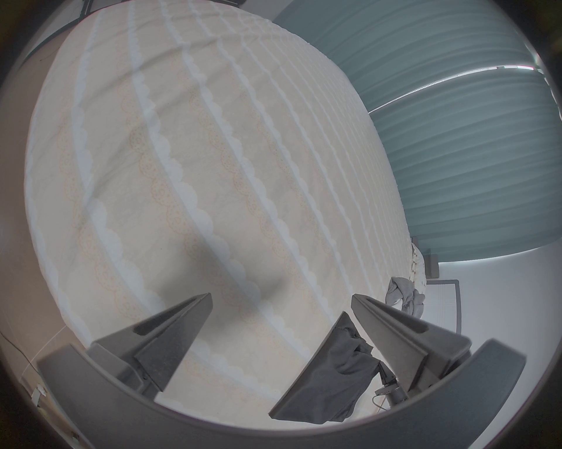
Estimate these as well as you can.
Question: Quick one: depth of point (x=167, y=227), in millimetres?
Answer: Depth: 112 millimetres.

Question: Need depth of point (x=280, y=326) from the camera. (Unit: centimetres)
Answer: About 16.8 centimetres from the camera.

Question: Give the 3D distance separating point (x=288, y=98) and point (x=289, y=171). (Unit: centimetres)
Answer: Approximately 16.8 centimetres.

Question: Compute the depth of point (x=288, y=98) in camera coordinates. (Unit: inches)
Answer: Estimated at 9.4 inches.

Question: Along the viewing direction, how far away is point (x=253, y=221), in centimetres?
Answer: I'd estimate 16.6 centimetres.

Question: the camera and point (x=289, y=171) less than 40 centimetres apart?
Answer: yes

